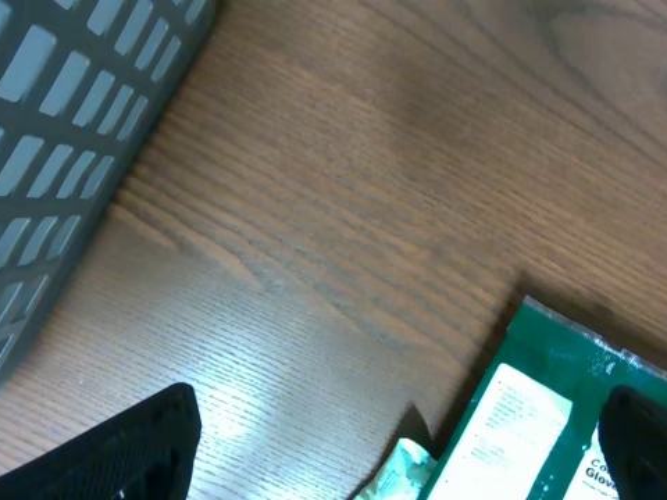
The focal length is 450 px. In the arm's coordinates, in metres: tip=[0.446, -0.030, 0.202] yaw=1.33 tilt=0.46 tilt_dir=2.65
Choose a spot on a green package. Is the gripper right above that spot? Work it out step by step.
Green package: at (521, 453)
Spot straight below the gripper: (357, 296)
Offset right in the picture ≈ 0.100 m
Offset up in the picture ≈ -0.092 m
Picture right, in the arm's axes = (cos(yaw), sin(yaw)) = (cos(1.33), sin(1.33)) = (0.238, 0.971)
Picture up, in the arm's axes = (-sin(yaw), cos(yaw)) = (-0.971, 0.238)
Move = offset right × picture right + offset up × picture up = 0.100 × (0.238, 0.971) + (-0.092) × (-0.971, 0.238) = (0.113, 0.075) m
Target = tip + move = (0.446, -0.030) + (0.113, 0.075) = (0.559, 0.045) m
Distance to move = √(0.113² + 0.075²) = 0.136 m
Lined up (within 0.02 m)? 0.136 ≥ 0.02, so no
